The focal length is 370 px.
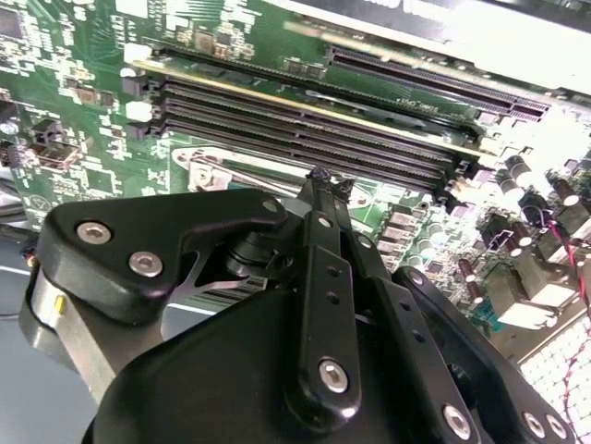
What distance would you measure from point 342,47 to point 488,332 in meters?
0.21

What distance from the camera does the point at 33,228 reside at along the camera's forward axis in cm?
23.1

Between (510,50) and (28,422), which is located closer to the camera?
(510,50)

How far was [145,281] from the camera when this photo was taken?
6.8 centimetres

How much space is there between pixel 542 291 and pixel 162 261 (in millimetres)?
189

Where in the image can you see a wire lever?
(245, 175)

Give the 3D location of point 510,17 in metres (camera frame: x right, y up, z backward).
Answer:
(0.043, 0.040, -0.072)

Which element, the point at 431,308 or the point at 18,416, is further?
the point at 18,416

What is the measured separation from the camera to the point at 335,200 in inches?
5.69

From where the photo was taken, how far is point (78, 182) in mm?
202

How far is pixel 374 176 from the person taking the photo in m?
0.18

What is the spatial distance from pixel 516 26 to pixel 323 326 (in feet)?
0.23

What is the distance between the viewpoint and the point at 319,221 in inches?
4.61

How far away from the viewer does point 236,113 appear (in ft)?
0.53

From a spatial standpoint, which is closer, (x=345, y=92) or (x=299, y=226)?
(x=299, y=226)

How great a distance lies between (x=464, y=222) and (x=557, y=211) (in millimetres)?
43

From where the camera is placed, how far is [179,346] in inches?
2.48

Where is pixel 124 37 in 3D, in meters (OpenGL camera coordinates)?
(-0.070, 0.075, -0.149)
